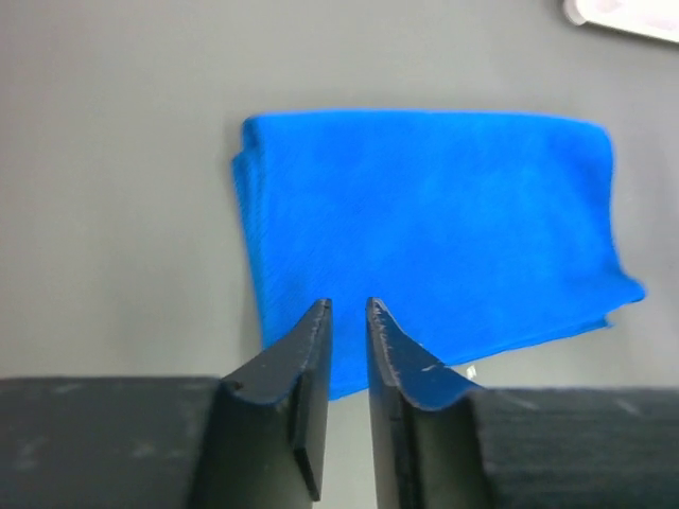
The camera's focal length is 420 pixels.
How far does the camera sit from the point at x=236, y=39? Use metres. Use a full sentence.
The range from the camera to the point at x=236, y=39 is 0.258 meters.
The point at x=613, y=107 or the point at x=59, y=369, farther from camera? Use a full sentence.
Of the point at x=613, y=107 and the point at x=59, y=369, the more remote from the camera is the point at x=613, y=107.
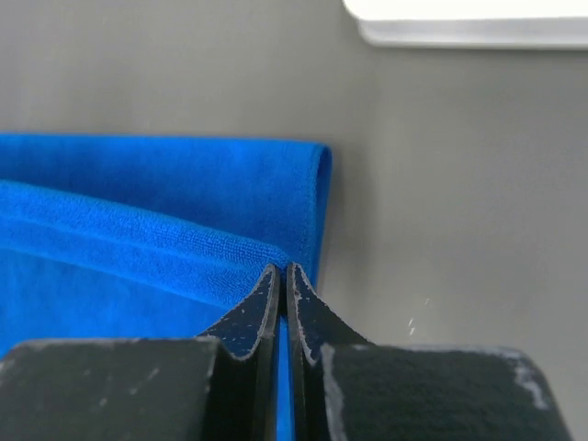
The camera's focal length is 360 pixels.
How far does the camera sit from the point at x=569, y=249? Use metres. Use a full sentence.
The range from the camera to the point at x=569, y=249 is 0.188 meters.
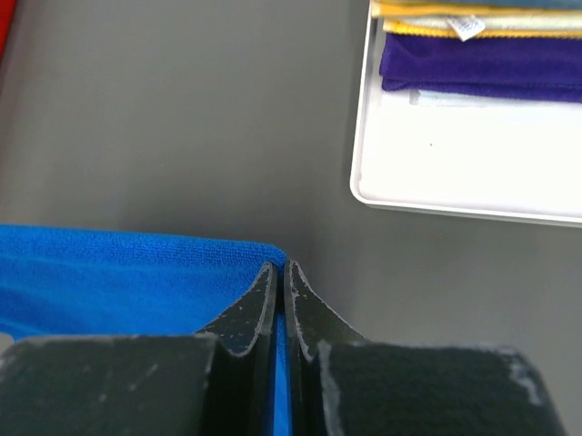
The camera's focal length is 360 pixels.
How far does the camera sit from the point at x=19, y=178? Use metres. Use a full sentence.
The range from the camera to the point at x=19, y=178 is 0.425 meters.
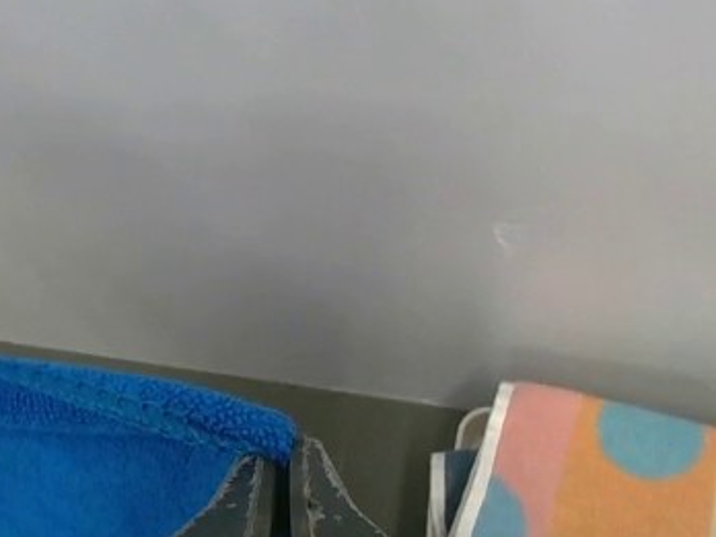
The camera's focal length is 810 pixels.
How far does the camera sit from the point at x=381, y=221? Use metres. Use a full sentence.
The range from the camera to the point at x=381, y=221 is 0.342 meters.
